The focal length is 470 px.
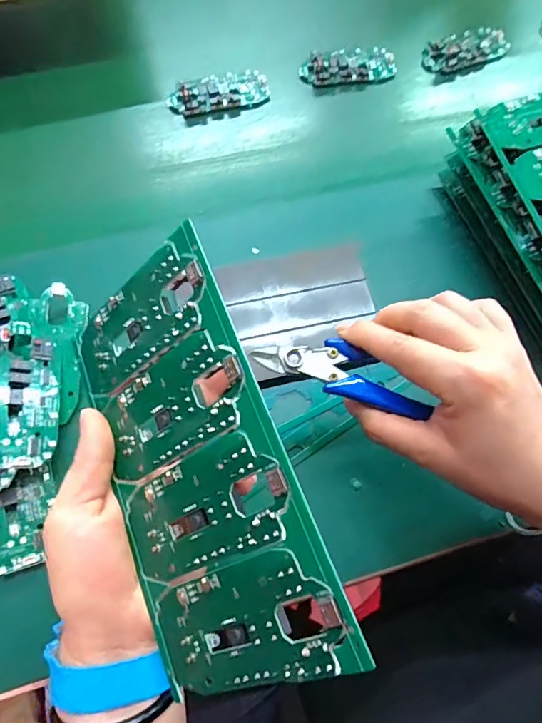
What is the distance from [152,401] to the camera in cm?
22.3

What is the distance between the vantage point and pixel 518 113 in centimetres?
34.6

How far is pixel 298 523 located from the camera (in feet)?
0.57

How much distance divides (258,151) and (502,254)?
0.764 feet

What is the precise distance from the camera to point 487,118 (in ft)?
1.13

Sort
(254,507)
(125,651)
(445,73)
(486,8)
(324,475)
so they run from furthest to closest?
1. (486,8)
2. (445,73)
3. (324,475)
4. (125,651)
5. (254,507)

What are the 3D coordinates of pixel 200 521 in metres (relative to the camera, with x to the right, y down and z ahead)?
(-0.031, 0.070, 0.203)

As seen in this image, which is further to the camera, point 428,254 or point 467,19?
point 467,19

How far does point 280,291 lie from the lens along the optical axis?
362 mm

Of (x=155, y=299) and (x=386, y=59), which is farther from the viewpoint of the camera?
(x=386, y=59)

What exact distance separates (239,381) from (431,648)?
32.2cm

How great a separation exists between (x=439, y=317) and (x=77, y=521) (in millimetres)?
201

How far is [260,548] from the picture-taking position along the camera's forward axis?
0.18 m

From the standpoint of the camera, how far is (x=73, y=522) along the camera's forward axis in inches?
8.45

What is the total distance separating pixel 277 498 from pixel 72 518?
0.337 feet

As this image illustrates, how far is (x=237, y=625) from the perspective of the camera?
0.19 meters

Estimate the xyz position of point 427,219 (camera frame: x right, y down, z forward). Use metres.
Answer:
(0.138, -0.125, 0.410)

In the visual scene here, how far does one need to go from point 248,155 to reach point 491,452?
1.111 ft

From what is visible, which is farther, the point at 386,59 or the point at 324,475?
the point at 386,59

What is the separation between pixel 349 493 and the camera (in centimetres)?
32.5

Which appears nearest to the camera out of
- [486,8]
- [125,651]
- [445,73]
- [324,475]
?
[125,651]

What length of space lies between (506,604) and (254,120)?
481 millimetres

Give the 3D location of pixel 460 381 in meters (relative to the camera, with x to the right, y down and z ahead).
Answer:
(0.088, 0.009, 0.217)
